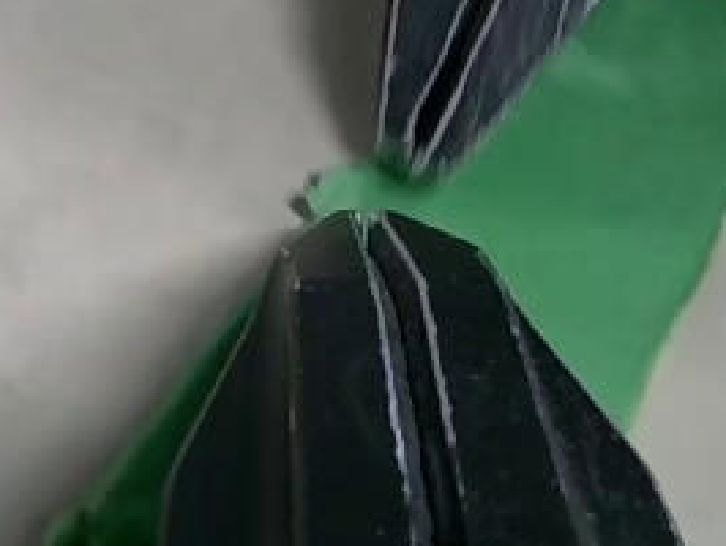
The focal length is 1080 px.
- What is the depth value of the point at (435,12)?
- About 10.3 centimeters.
- How much further from the camera does the point at (661,225) appear to be than the point at (394,389)?
- About 4.8 centimeters.
- How far does the camera sit from the point at (203,36)?
- About 10.8 centimeters.
